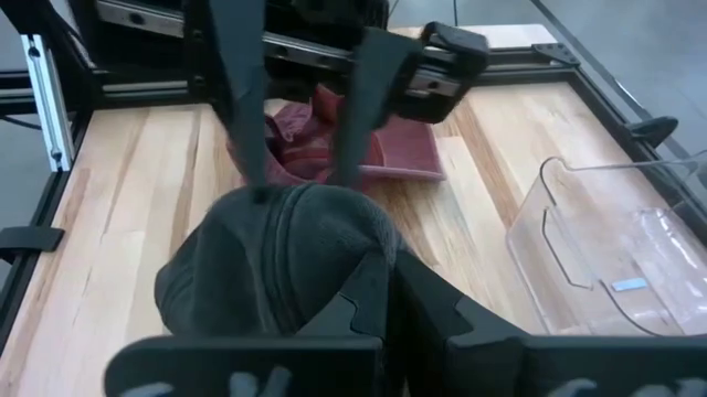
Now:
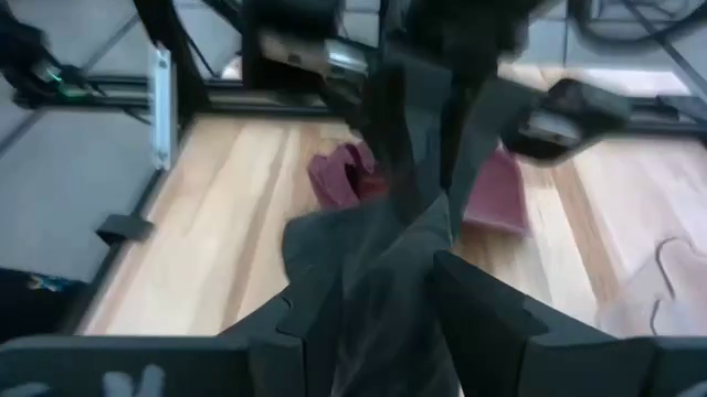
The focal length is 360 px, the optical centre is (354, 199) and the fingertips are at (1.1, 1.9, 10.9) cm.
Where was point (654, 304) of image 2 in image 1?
[543, 215]
